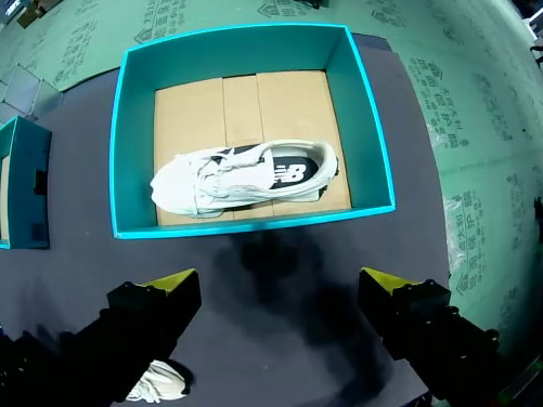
Please tell me the depth of point x=163, y=175 as seen from the camera.
I'd estimate 32.2 cm.

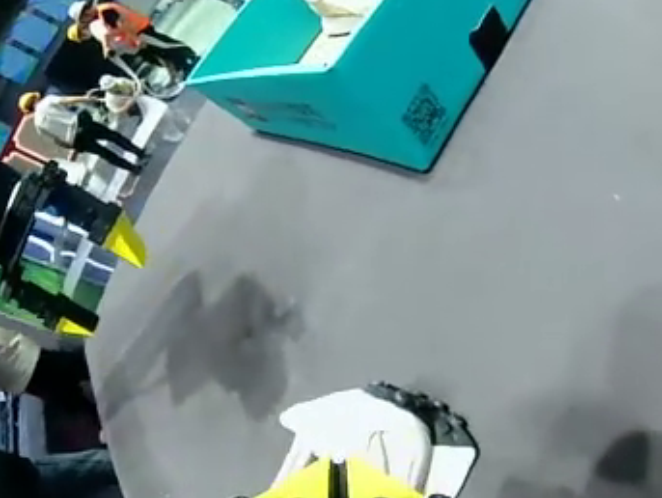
Please tell me the depth of point x=632, y=118 as seen from the camera.
I'd estimate 24.3 cm.

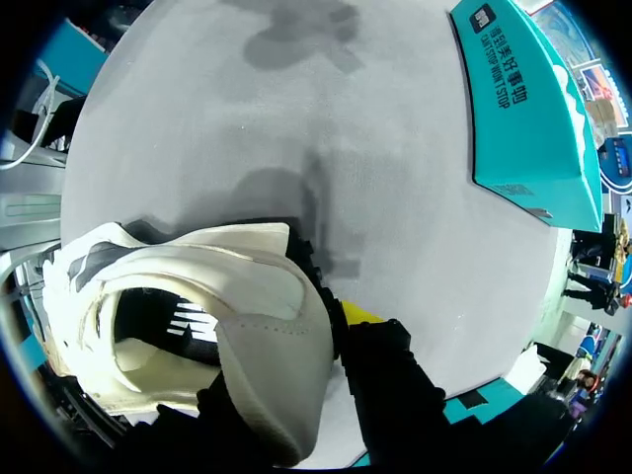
Please tell me the depth of point x=438, y=77 as seen from the camera.
I'd estimate 17.7 cm.

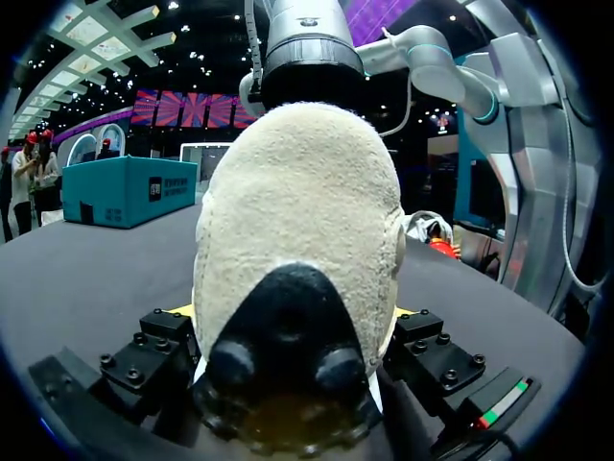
Please tell me the depth of point x=406, y=147 as seen from the camera.
I'd estimate 434.1 cm.

